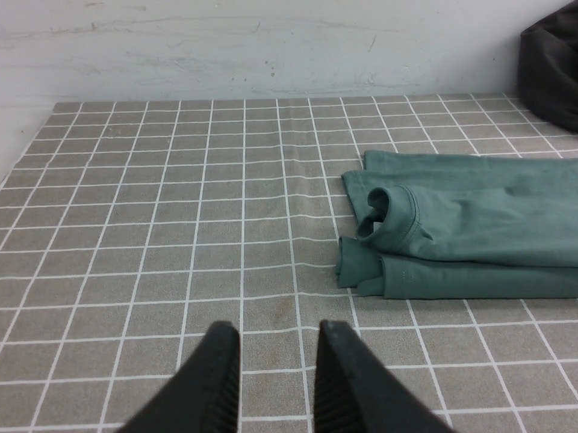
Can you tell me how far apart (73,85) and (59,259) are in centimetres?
35.9

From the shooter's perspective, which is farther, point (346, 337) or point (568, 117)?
point (568, 117)

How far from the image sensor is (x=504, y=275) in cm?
44.7

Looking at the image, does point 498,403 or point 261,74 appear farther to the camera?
point 261,74

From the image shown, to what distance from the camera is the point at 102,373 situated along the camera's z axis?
40.3 cm

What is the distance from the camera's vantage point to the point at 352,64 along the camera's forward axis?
0.754 m

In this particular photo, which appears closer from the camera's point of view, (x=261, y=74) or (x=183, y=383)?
(x=183, y=383)

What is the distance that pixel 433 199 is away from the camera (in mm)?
496

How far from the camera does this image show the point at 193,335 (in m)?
0.433

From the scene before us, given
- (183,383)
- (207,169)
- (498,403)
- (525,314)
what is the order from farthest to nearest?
(207,169)
(525,314)
(498,403)
(183,383)

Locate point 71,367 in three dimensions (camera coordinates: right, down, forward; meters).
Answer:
(-0.165, 0.115, 0.407)

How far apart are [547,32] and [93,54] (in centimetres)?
58.6

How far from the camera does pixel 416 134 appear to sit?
27.41 inches

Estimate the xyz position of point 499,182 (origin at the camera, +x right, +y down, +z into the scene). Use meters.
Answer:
(0.221, -0.036, 0.583)

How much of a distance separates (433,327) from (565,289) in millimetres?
114

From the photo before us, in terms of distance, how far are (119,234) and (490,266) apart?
1.135 ft

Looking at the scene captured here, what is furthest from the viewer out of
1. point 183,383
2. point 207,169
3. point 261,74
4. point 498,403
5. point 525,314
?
point 261,74

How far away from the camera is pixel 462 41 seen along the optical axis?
73.1 centimetres

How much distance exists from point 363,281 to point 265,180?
8.08 inches

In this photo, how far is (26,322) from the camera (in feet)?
1.459

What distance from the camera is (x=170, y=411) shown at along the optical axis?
7.8 cm

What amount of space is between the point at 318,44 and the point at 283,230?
31.5cm

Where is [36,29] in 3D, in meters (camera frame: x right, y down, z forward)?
(-0.333, -0.247, 0.711)
